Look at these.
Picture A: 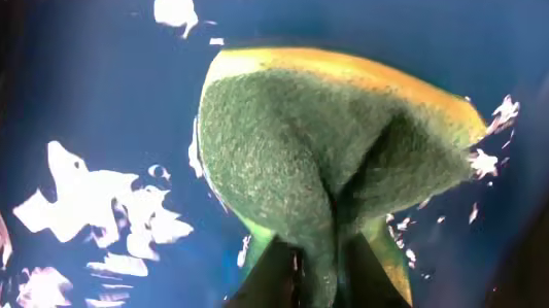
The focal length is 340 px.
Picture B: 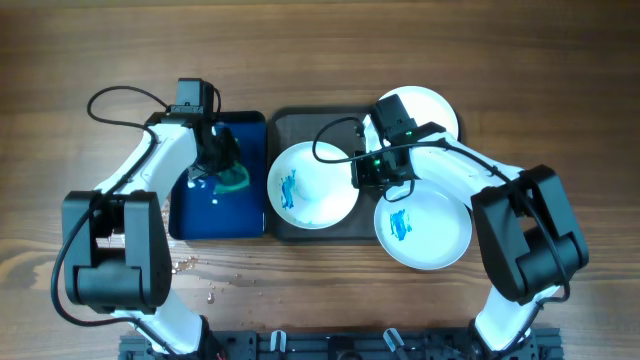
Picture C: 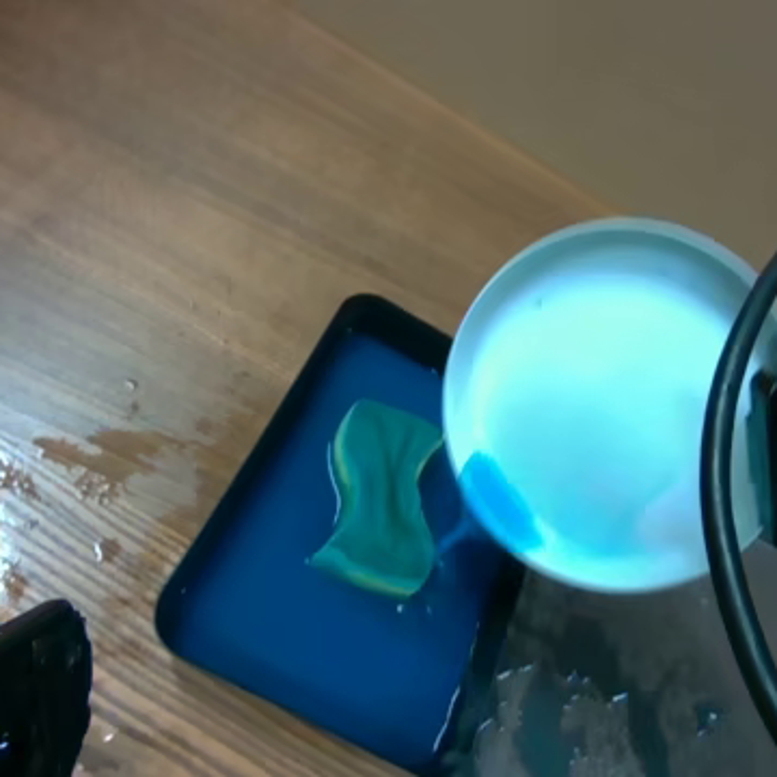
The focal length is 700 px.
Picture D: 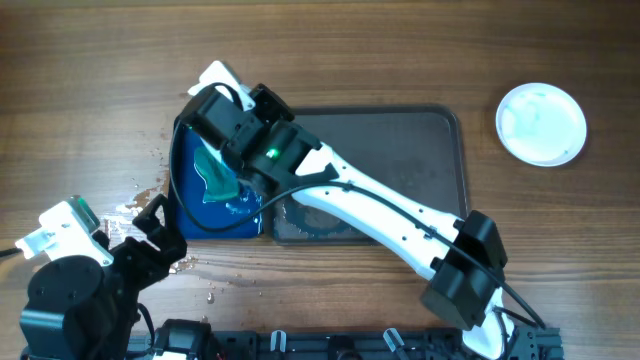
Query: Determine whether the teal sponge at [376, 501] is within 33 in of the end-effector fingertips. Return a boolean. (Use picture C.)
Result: True
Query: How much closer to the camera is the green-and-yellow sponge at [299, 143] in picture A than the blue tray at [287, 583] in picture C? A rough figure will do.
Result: 13 in.
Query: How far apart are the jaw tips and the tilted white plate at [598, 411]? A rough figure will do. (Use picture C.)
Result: 10 in.
